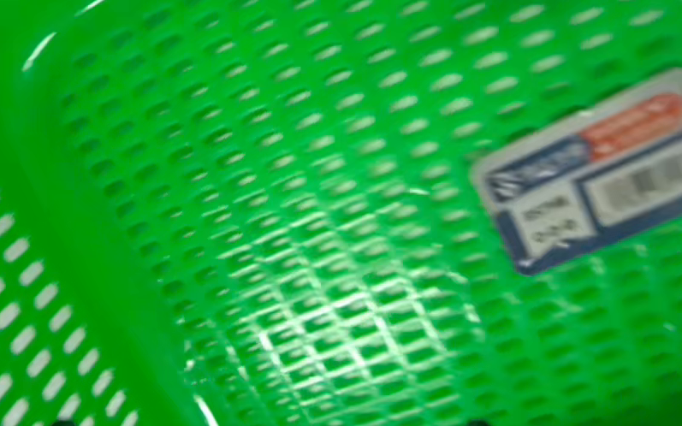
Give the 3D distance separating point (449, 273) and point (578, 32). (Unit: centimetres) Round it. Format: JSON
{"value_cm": 7}
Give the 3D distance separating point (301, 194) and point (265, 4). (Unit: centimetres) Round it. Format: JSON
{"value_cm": 5}
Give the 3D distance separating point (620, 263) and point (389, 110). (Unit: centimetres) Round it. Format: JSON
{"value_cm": 8}
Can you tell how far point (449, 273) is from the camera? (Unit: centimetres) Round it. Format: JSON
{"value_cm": 18}
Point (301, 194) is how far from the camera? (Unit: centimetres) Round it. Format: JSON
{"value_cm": 17}
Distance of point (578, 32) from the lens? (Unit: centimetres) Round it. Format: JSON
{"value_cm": 15}
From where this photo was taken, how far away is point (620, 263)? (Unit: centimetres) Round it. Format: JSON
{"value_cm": 18}
